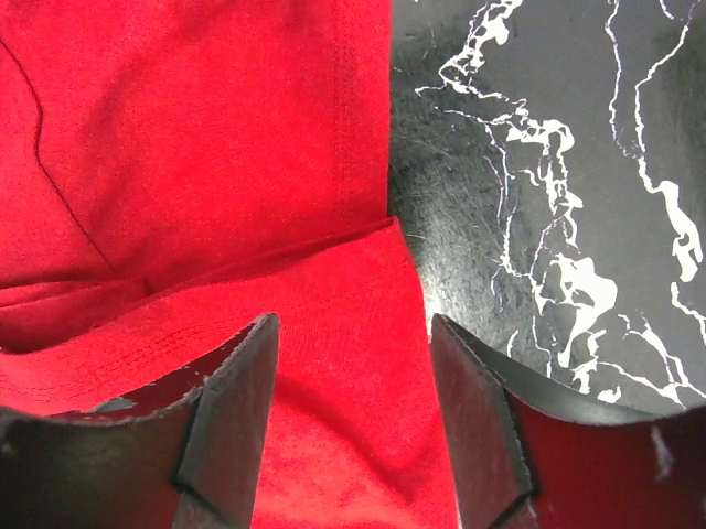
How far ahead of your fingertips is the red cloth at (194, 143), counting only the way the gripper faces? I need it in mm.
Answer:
~78 millimetres
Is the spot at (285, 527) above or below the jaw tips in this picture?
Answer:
below
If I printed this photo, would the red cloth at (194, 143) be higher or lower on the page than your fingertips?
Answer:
higher
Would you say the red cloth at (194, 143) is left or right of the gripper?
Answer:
left
